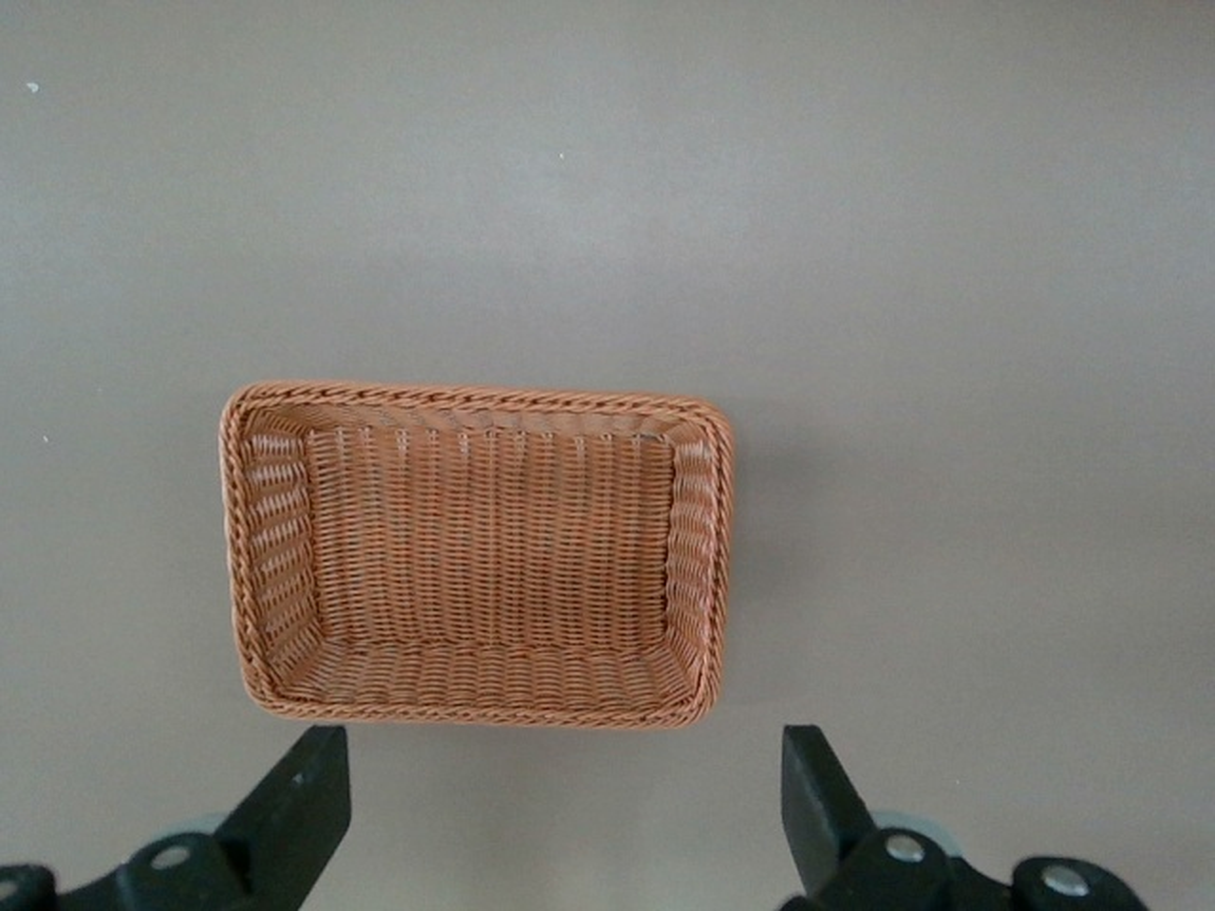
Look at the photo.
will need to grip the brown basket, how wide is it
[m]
0.237 m.
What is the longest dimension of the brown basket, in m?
0.338 m.
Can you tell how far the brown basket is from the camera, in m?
0.563 m.
